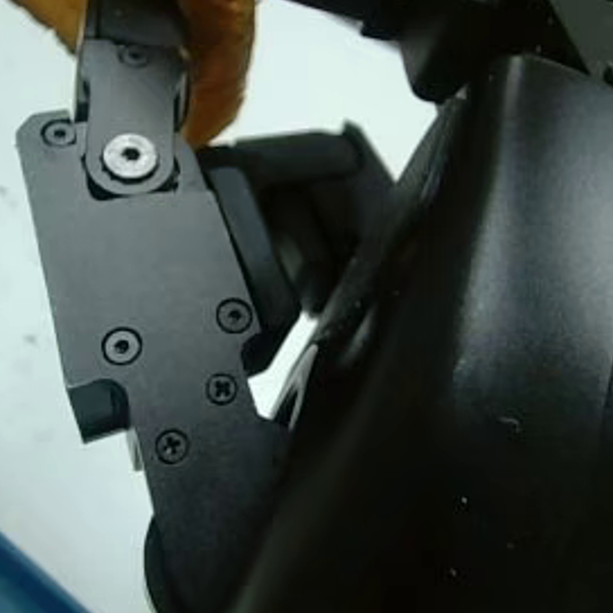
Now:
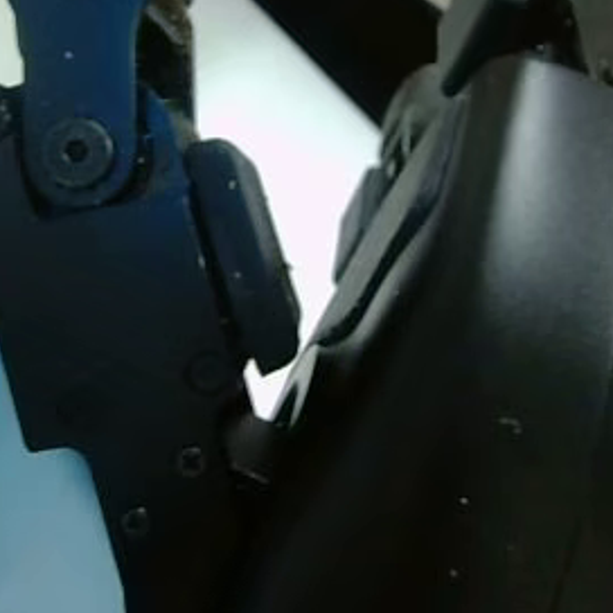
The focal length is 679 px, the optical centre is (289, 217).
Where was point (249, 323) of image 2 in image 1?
on the gripper
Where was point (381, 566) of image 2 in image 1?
on the gripper
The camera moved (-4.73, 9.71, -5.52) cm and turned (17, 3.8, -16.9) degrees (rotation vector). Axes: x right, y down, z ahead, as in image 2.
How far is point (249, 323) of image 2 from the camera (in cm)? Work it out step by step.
Same point in image 1: it moves with the camera, so can't triangulate
Estimated depth ~ 7.8 cm
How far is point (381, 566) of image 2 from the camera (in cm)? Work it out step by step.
Same point in image 1: it moves with the camera, so can't triangulate
Estimated depth ~ 5.7 cm
